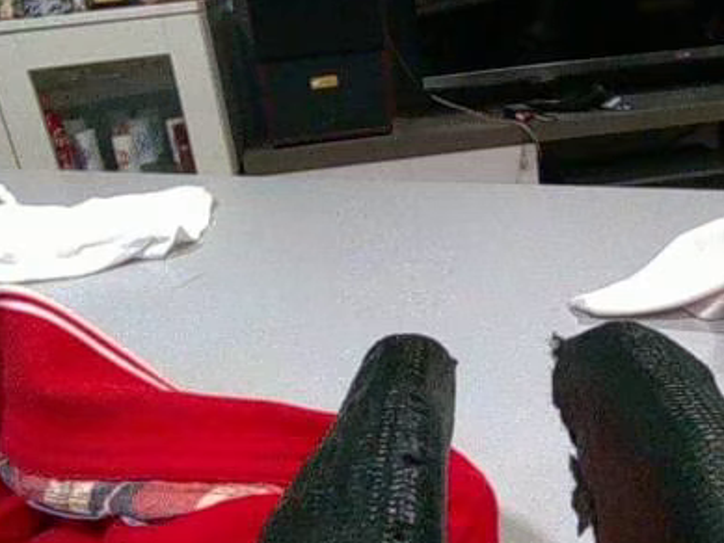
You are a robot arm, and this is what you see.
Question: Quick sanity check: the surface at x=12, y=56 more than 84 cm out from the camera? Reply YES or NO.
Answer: YES

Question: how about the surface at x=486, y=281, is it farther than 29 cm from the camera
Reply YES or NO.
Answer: YES

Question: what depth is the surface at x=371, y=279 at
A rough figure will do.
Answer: 56 cm

